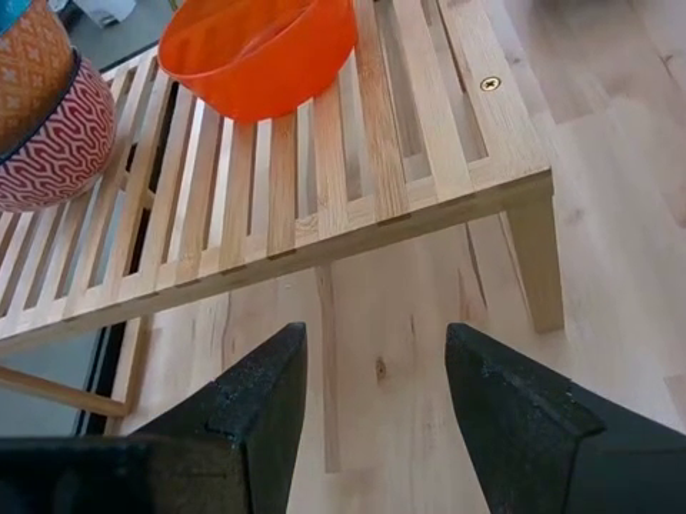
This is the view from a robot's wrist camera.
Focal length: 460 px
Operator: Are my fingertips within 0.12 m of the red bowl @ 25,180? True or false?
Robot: false
